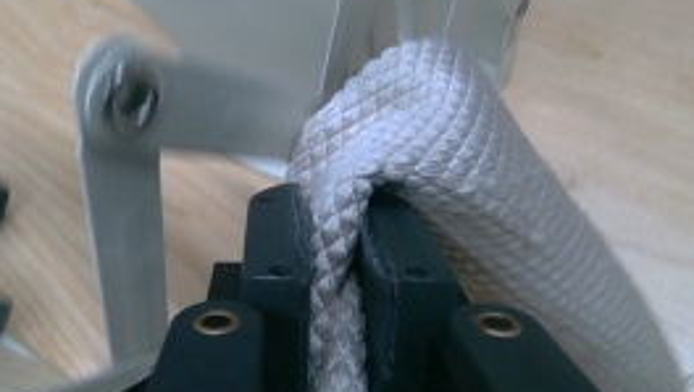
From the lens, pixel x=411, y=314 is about 3.1 inches away.
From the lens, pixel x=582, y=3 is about 10.2 inches away.
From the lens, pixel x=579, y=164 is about 8.7 inches away.
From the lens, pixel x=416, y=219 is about 3.8 inches away.
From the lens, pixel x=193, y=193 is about 9.4 inches away.
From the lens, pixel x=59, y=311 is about 8.7 inches away.
